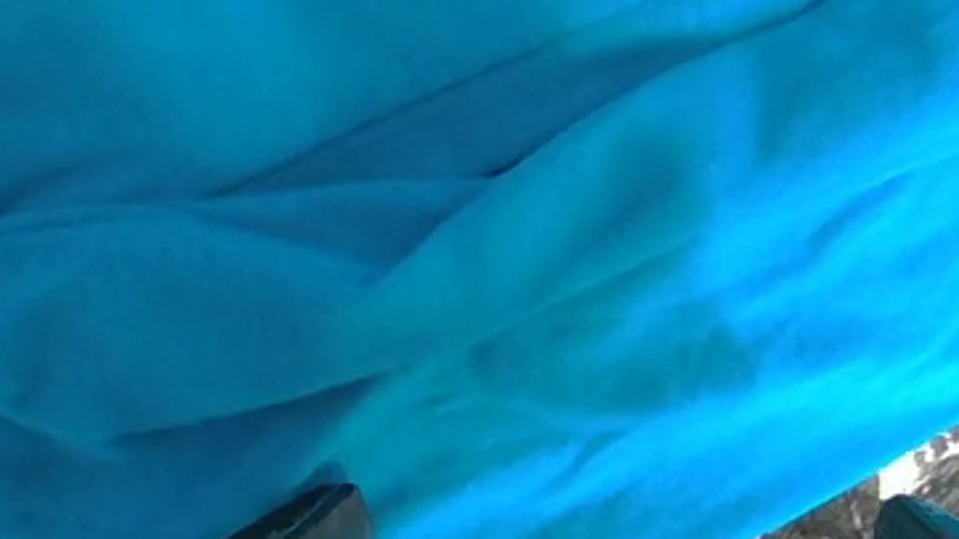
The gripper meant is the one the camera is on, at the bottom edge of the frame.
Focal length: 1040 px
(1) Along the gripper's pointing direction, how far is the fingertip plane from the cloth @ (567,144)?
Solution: 2.0 cm
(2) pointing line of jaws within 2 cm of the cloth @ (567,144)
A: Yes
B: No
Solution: B
